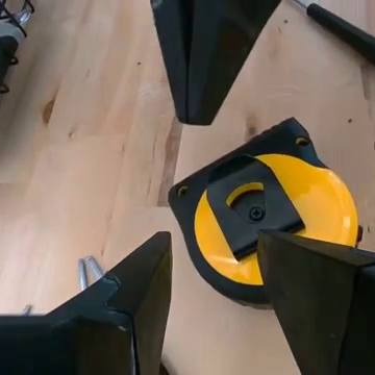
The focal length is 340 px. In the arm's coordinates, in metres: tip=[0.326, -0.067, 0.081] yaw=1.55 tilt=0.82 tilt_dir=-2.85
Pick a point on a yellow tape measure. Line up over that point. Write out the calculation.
Yellow tape measure: at (267, 213)
Spot straight below the gripper: (239, 271)
Offset right in the image ≈ 0.014 m
Offset up in the image ≈ 0.022 m
Image right, in the arm's axes = (cos(yaw), sin(yaw)) = (cos(1.55), sin(1.55)) = (0.021, 1.000)
Image up, in the arm's axes = (-sin(yaw), cos(yaw)) = (-1.000, 0.021)
Move = offset right × image right + offset up × image up = 0.014 × (0.021, 1.000) + 0.022 × (-1.000, 0.021) = (-0.022, 0.014) m
New position = tip + move = (0.326, -0.067) + (-0.022, 0.014) = (0.304, -0.053) m
Length of the move = √((-0.022)² + 0.014²) = 0.026 m
Already lined up (within 0.02 m)? 0.026 ≥ 0.02, so no
